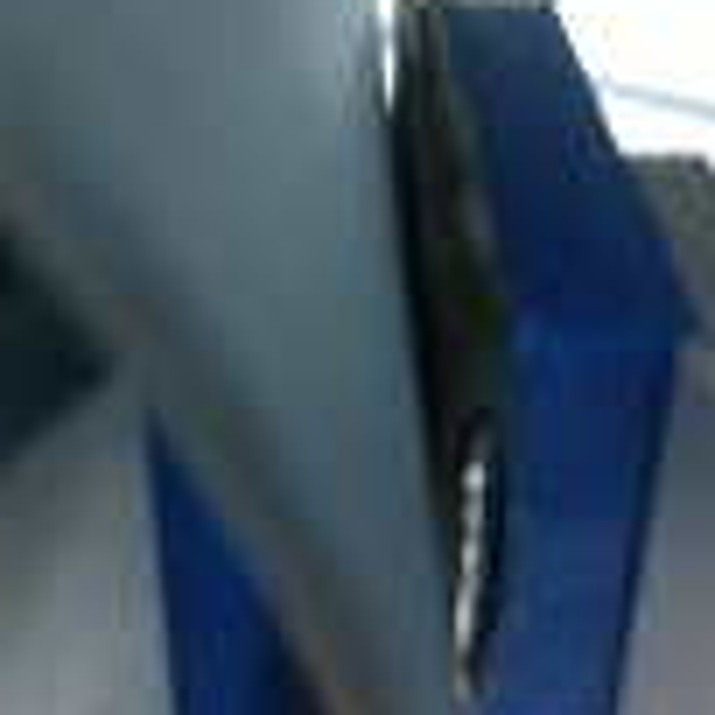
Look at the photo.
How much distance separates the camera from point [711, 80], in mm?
270 mm
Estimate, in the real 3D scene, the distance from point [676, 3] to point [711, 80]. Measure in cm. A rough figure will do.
2 cm
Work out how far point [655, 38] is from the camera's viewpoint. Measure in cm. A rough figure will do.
26 cm
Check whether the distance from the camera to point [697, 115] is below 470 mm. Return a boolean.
True
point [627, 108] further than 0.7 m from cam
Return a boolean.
False
